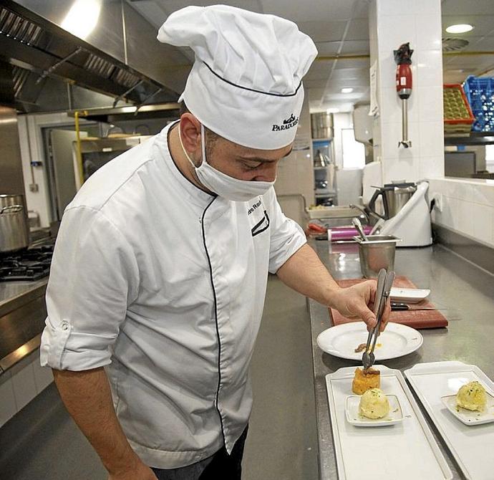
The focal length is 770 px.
Next: overall length of the metal tongs at (378, 312). Answer: Roughly 0.7 feet
So how far away from us is the white chef hat at (242, 72) in this picture? Answer: Roughly 4.7 feet
Okay, and how long is the white round plate at (359, 335)? Answer: Roughly 0.8 feet
